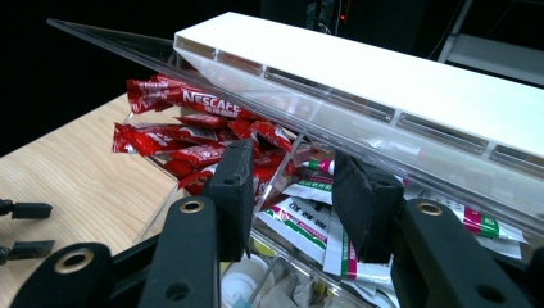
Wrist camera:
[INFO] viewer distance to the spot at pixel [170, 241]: 5.9 centimeters
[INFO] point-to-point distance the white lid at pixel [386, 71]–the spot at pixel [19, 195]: 53.8 centimeters
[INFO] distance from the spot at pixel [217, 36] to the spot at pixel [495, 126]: 18.4 centimeters
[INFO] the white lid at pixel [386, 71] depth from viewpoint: 17.1 centimeters
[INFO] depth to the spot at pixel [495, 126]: 12.6 centimeters
